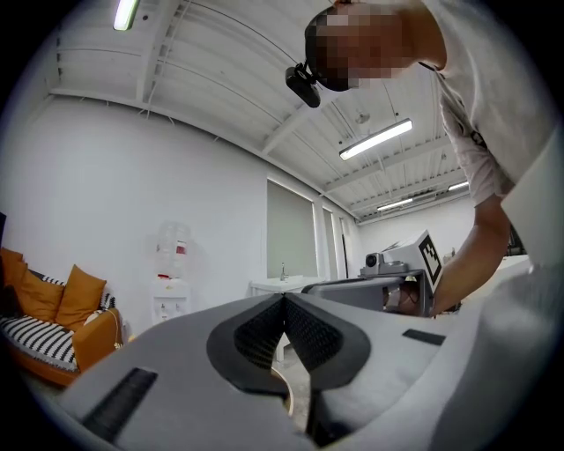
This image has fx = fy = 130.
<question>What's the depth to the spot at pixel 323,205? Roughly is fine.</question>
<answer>I'd estimate 3.6 meters.</answer>
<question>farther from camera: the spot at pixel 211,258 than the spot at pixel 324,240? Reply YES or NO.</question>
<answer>NO.</answer>
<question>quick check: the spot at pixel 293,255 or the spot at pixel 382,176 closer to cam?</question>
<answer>The spot at pixel 293,255 sits closer.</answer>
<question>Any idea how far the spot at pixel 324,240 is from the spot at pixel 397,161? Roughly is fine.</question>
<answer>It's about 2.3 meters.</answer>
